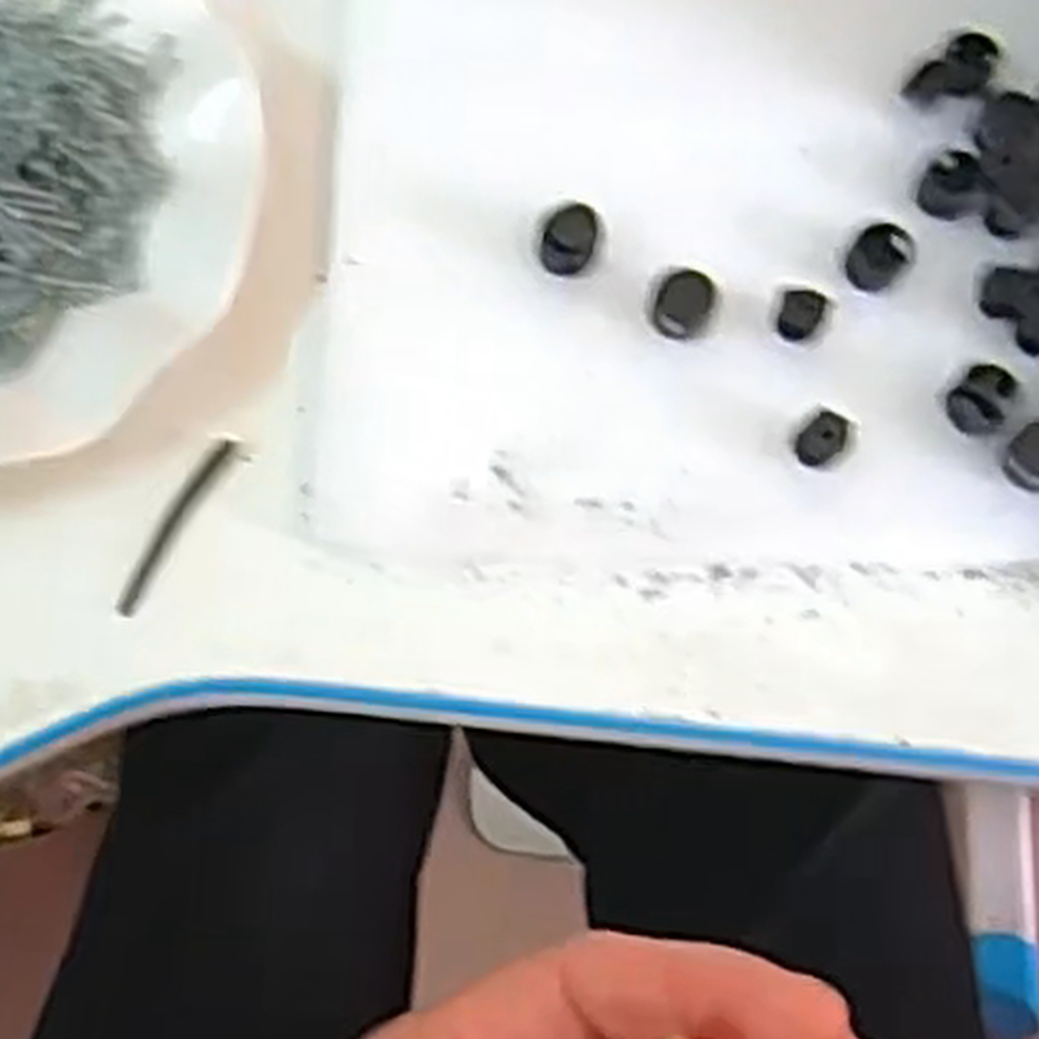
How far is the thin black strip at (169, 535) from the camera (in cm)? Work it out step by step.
Opposite edges: (235, 438), (116, 610)
True size ≈ 5.3 cm
Apparent size = √((235 - 116)² + (610 - 438)²) = 209 px
Focal length ≈ 1480 px
Depth = focal length · true size / apparent size = 1480 · 5.3 / 209 = 37.5 cm
